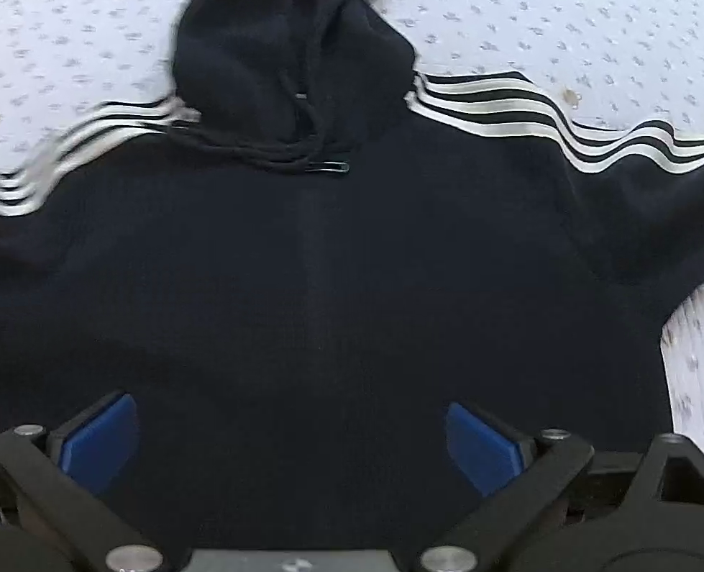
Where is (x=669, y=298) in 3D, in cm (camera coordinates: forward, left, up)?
(37.8, -25.7, -1.2)

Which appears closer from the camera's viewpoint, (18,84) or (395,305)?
(395,305)

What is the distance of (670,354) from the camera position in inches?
14.63

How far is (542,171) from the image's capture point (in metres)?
0.422

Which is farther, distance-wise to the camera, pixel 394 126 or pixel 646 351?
pixel 394 126

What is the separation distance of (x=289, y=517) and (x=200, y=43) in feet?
1.309

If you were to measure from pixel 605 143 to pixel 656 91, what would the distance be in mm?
139

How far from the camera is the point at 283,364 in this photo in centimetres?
36.1

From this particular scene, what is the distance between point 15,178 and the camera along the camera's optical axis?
418 mm

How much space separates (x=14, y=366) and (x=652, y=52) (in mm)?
726

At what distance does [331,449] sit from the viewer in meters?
0.340

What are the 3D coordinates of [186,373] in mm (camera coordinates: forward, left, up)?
(353, 112, -61)

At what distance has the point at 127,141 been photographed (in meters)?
0.412

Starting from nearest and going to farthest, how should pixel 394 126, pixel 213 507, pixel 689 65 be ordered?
pixel 213 507
pixel 394 126
pixel 689 65

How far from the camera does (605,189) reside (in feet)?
1.357

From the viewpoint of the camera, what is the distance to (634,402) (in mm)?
352

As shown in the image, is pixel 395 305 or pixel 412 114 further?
pixel 412 114

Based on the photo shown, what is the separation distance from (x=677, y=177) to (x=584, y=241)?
13.4 cm

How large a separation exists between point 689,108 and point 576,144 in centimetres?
19.2

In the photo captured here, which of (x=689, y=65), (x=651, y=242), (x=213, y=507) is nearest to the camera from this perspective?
(x=213, y=507)

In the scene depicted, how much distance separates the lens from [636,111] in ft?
1.572

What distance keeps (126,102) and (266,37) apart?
0.144 m

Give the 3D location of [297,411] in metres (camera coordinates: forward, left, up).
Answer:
(0.348, 0.035, -0.083)
